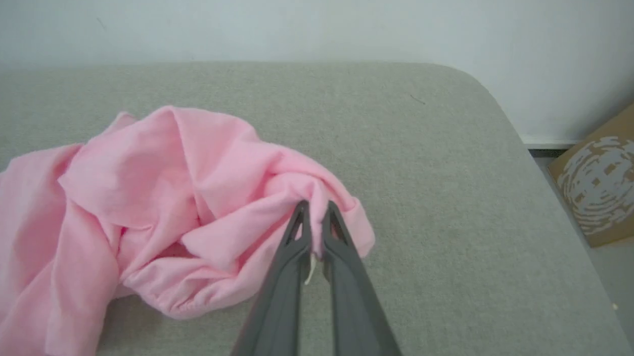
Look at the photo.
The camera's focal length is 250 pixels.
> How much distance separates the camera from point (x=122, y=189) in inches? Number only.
4.8
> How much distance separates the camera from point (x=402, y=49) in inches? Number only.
16.8
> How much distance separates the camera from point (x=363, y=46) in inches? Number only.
16.6
